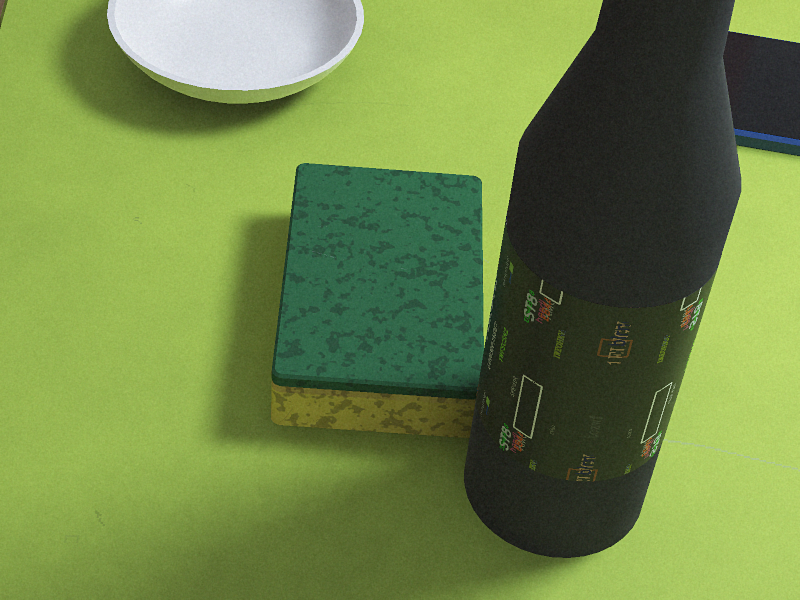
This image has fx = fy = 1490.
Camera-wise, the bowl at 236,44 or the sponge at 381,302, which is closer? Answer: The sponge.
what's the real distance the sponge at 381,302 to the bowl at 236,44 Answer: Somewhere around 185 mm.
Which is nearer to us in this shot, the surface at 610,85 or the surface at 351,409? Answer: The surface at 610,85 is in front.
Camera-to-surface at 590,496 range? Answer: I'd say 452 mm.
